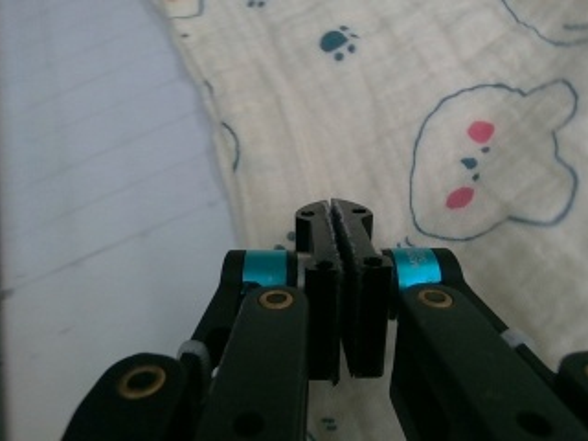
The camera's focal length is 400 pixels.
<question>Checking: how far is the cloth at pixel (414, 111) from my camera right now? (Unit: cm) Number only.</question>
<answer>13.5</answer>
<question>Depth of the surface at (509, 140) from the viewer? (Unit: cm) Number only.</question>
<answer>12.4</answer>
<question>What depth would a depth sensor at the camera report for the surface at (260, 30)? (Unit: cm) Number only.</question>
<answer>16.5</answer>
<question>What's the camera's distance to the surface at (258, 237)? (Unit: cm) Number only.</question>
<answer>12.4</answer>
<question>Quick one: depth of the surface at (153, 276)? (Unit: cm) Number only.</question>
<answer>12.4</answer>
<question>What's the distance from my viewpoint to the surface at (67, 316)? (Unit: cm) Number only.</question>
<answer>12.3</answer>
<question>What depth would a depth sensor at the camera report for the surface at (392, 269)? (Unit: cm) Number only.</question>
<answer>7.5</answer>
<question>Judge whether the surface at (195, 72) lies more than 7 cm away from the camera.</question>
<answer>Yes</answer>
